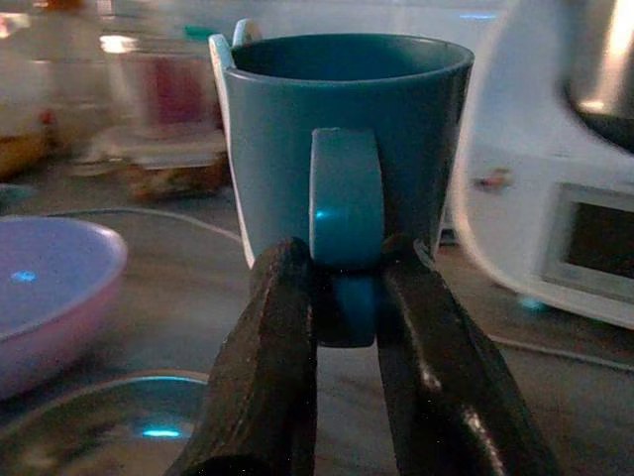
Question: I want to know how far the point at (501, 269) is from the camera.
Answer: 32.4 cm

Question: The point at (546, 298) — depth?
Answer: 30.8 cm

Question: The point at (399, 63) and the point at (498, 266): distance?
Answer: 22.0 cm

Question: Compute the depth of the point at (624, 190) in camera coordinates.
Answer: 29.6 cm

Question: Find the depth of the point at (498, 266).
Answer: 32.5 cm

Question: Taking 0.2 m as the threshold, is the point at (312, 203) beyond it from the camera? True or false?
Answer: false

